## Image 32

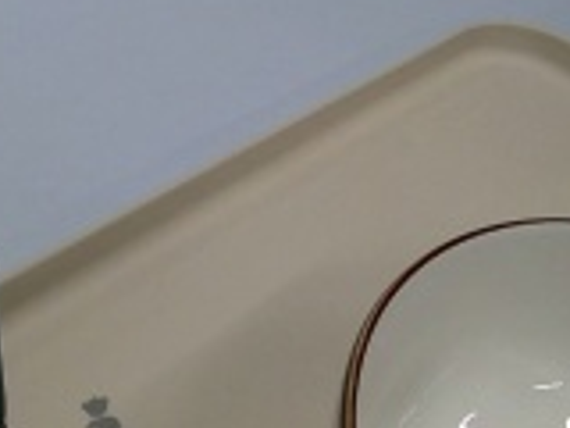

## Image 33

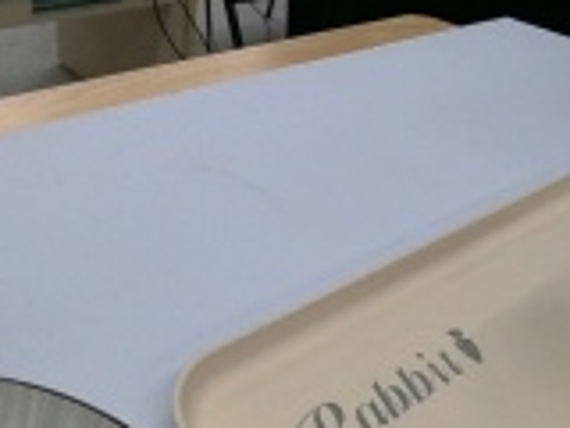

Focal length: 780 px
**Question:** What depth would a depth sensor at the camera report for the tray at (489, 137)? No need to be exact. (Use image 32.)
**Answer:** 297mm.

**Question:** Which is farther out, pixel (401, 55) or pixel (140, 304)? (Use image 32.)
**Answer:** Pixel (401, 55).

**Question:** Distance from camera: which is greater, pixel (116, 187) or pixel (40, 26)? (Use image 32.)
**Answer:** Pixel (40, 26).

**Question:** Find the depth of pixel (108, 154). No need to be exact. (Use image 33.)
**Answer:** 421mm.

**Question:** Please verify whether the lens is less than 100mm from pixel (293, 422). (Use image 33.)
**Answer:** No.

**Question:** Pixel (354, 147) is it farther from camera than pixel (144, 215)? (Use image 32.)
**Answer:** Yes.

